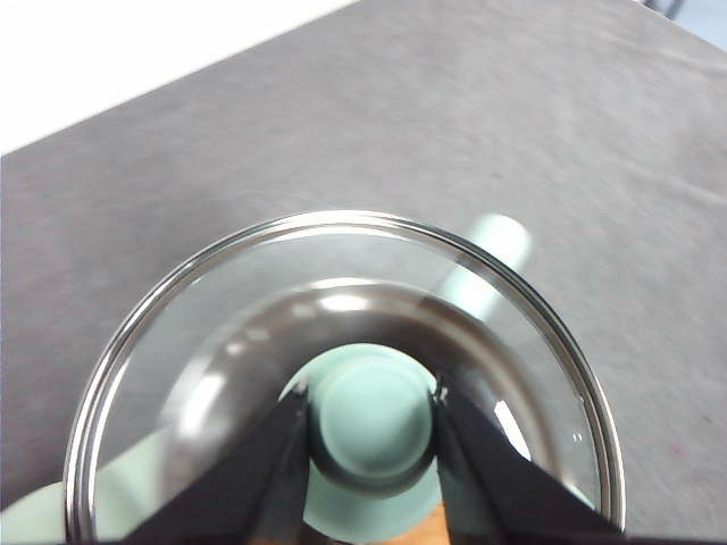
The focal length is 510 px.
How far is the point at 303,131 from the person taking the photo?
19.24 inches

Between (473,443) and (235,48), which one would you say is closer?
(473,443)

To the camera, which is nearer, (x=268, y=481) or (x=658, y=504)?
(x=268, y=481)

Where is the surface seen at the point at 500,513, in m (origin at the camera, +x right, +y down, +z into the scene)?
(0.018, 0.034, 0.073)

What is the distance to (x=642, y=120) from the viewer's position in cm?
53.0

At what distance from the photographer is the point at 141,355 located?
158mm

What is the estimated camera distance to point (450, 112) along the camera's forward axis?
51.7 cm

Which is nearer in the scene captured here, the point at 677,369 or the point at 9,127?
the point at 677,369

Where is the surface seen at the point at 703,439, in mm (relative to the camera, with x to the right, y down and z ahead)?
(229, 115, 357)

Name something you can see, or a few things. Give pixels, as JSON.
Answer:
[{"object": "glass", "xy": [228, 342]}, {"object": "potato", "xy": [423, 528]}]

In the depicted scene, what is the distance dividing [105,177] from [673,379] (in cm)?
47.9

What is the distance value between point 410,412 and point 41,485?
0.307 metres

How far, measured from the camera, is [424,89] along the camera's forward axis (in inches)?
21.03

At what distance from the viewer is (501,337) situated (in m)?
0.185

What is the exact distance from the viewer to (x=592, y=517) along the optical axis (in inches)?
2.76

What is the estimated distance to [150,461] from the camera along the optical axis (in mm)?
194

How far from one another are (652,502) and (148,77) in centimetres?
54.2

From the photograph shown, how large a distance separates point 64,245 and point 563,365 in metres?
0.385
